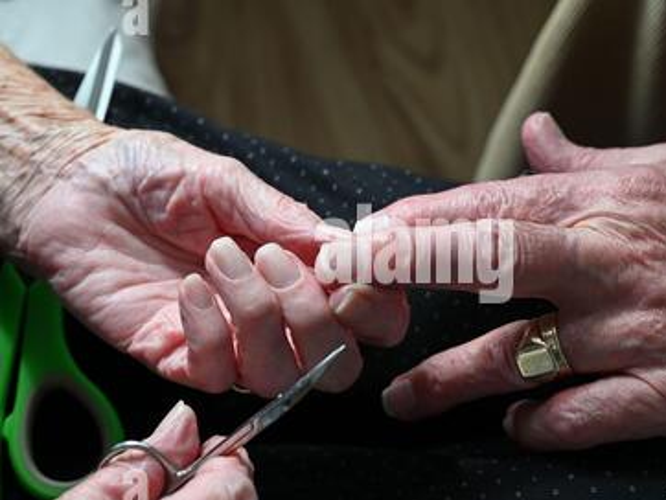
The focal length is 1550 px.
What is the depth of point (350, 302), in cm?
49.9
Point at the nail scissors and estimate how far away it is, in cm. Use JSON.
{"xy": [238, 434], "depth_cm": 48.0}
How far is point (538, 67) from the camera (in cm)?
60.9
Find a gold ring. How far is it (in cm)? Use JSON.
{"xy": [541, 352], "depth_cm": 51.7}
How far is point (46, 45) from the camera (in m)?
0.664
